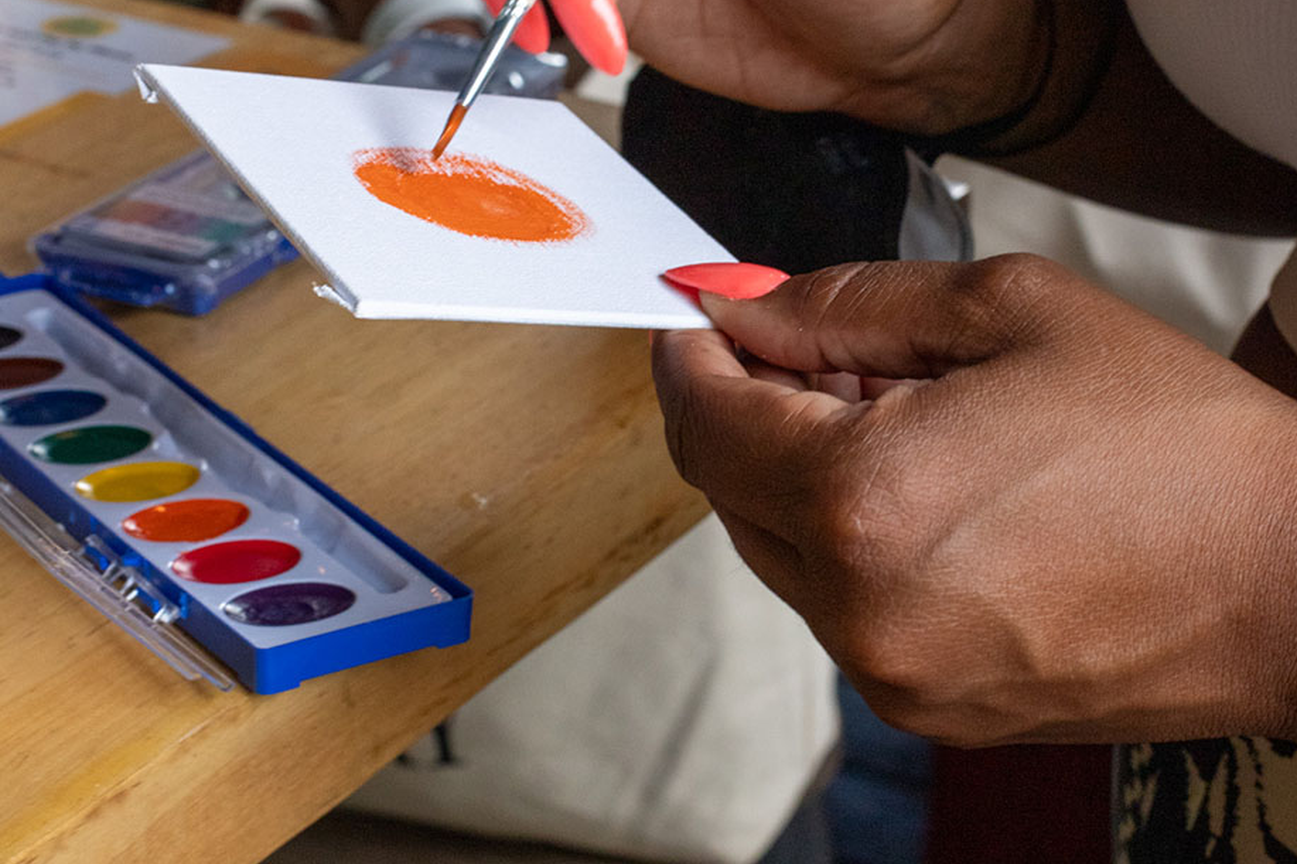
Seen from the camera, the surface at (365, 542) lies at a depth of 54.0 centimeters.
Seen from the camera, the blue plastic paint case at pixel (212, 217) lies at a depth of 64.7 centimeters.
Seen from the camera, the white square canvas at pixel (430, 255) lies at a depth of 51.0 centimeters.
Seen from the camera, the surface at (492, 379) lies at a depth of 61.5 centimeters.
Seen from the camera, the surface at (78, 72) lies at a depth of 75.5 centimeters.
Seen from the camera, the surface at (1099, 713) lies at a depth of 49.7 centimeters.
